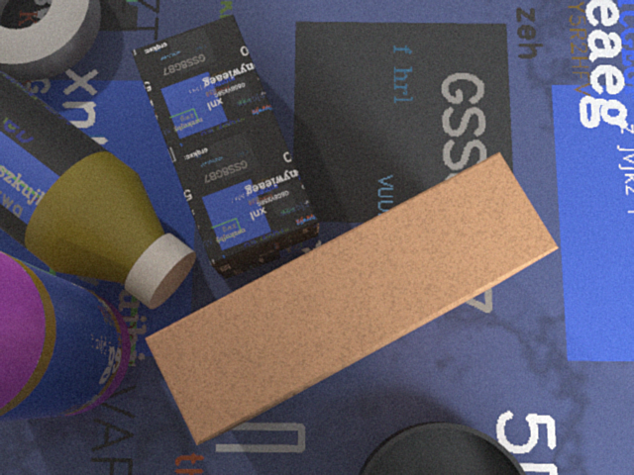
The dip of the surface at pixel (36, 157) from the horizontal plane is 11°.
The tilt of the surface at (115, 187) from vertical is 44°.
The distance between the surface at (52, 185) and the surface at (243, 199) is 0.075 metres.
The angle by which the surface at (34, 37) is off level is 0°.
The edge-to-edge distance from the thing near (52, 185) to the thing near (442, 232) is 0.022 metres.
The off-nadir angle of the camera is 12°.
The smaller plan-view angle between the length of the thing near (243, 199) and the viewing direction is 22°.
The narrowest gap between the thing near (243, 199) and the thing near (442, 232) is 0.017 metres.
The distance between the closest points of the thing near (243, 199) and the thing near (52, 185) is 0.005 metres.
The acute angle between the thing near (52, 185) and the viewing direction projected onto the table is 53°.
